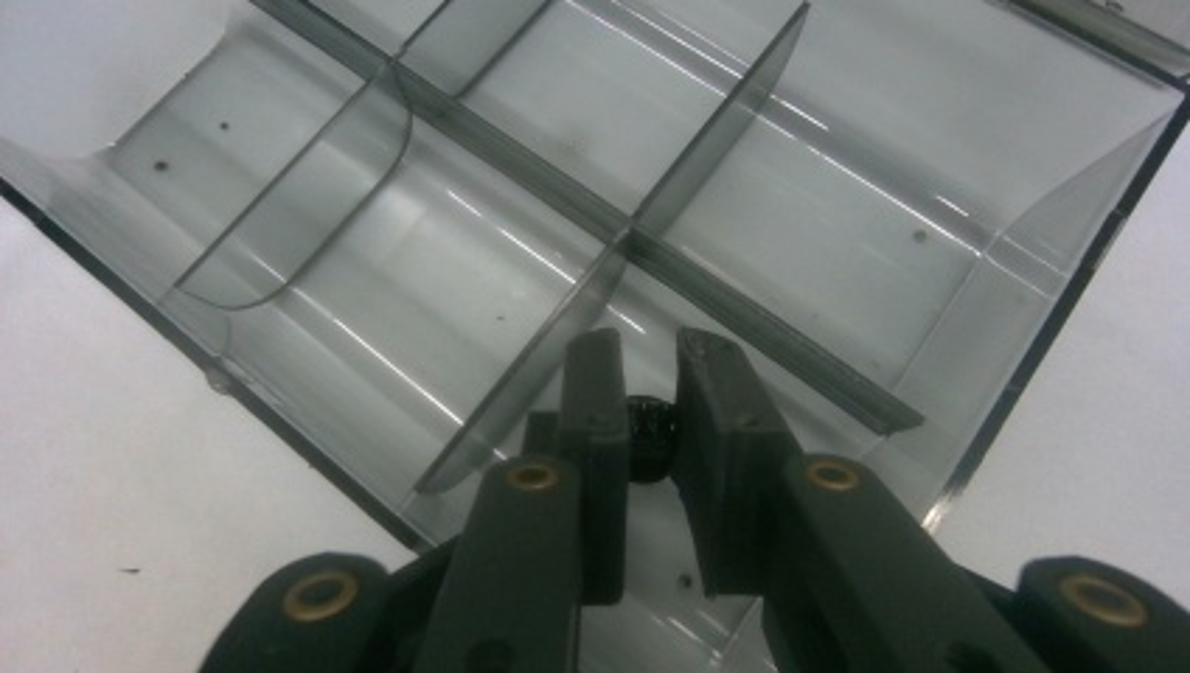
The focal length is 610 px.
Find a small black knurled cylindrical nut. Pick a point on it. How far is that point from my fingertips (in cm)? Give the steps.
Where the fingertips would meet: pixel (642, 371), depth ≈ 11.2 cm
Small black knurled cylindrical nut: pixel (649, 413), depth ≈ 9.5 cm
Forward = object depth - fingertip depth = 9.5 - 11.2 = -1.7 cm
Right of the fingertips ≈ 0.0 cm
Down from the fingertips ≈ 0.5 cm
Total distance = √(forward² + right² + down²) = √((-1.7)² + 0.0² + 0.5²) = 1.8 cm
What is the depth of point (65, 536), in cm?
12.5
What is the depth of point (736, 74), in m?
0.144
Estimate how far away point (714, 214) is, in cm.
13.5
